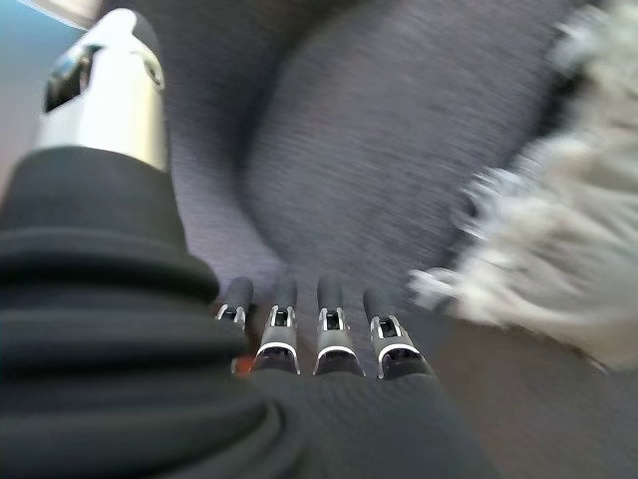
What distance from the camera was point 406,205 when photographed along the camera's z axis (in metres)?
0.364

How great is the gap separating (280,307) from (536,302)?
0.253 meters

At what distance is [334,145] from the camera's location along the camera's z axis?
0.497 m

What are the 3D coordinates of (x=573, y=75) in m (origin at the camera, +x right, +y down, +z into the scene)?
(0.282, -0.147, 0.324)

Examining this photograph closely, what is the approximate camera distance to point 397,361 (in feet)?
0.355

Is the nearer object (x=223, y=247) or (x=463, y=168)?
(x=463, y=168)

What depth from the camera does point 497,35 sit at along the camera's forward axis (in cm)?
35.0

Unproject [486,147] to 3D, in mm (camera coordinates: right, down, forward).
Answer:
(199, -76, 331)

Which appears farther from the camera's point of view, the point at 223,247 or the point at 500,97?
the point at 223,247

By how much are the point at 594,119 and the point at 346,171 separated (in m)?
0.259

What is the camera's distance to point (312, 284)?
1.472 ft

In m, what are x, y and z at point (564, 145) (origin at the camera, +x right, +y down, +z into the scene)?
(0.259, -0.072, 0.307)

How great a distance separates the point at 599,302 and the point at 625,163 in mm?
117

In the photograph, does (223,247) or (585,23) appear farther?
(223,247)

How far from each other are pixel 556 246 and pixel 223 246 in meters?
0.407

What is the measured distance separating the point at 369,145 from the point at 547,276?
250mm

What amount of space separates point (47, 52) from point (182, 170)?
0.427 m

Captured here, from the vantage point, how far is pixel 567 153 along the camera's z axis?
298 mm

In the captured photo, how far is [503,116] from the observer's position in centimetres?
32.8

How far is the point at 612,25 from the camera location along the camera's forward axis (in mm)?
302

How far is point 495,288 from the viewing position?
0.290 metres
